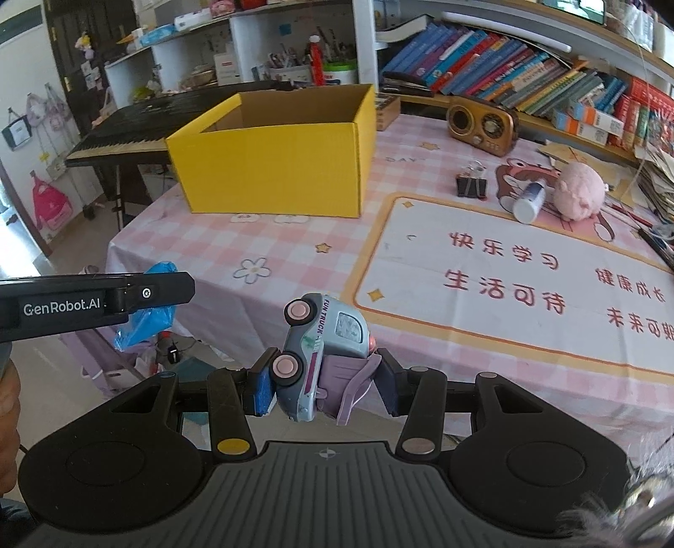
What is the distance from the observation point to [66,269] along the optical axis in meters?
1.596

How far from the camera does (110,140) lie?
805 millimetres

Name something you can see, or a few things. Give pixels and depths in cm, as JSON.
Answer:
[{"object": "pink plush toy", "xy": [579, 192], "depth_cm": 30.0}, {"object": "pale blue toy truck", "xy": [320, 350], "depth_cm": 12.1}, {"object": "white tube", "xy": [529, 202], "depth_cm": 31.9}, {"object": "black binder clip", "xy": [471, 185], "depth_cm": 37.6}]

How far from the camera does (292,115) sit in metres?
0.482

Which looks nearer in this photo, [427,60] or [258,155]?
[258,155]

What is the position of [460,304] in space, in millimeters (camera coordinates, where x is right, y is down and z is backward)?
(123, 22, -269)

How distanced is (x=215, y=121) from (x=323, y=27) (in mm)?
656

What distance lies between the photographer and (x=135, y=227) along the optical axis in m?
0.410

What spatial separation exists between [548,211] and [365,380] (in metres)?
0.408

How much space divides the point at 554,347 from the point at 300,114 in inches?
19.39

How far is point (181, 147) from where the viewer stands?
0.334 m

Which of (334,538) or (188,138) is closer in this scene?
(334,538)

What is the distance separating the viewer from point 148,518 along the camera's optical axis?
3.3 centimetres

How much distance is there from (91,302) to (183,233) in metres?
0.311

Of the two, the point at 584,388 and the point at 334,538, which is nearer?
the point at 334,538

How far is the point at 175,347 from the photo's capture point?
3.552 ft

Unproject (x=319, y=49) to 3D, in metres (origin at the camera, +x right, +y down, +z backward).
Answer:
(-0.017, -0.572, -0.625)

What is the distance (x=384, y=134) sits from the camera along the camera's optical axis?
54.9cm
